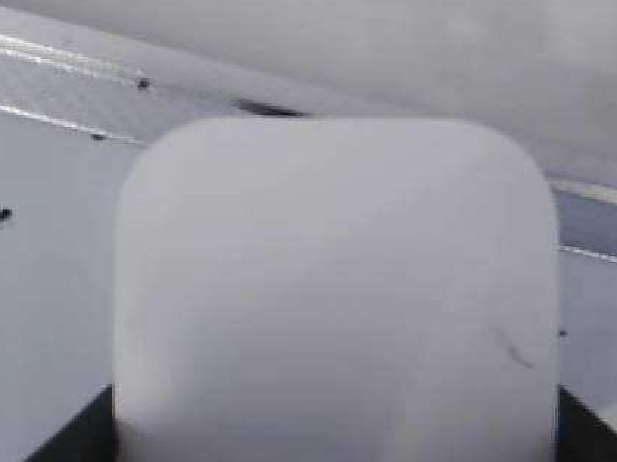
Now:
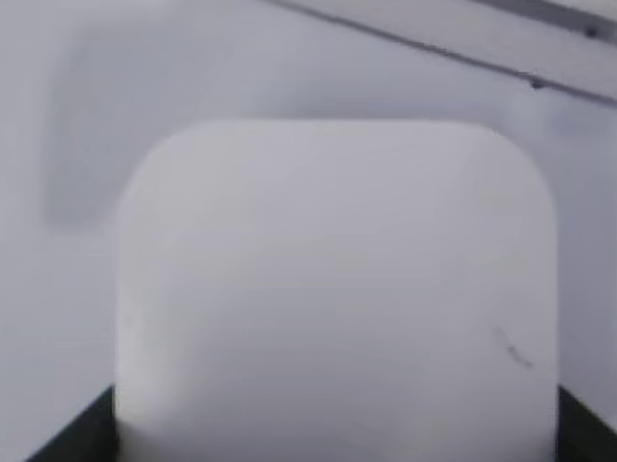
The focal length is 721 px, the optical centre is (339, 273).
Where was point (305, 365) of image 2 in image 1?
out of view
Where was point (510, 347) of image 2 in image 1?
moved
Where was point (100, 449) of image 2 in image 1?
on the gripper
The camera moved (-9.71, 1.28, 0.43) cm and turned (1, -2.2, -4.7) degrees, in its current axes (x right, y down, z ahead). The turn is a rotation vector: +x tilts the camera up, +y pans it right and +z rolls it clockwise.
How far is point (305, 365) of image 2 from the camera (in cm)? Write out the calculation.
Same point in image 1: out of view, so can't triangulate
Depth: about 9.8 cm
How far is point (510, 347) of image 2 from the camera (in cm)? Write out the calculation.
Same point in image 1: it moved, so can't triangulate
Depth: about 9.8 cm
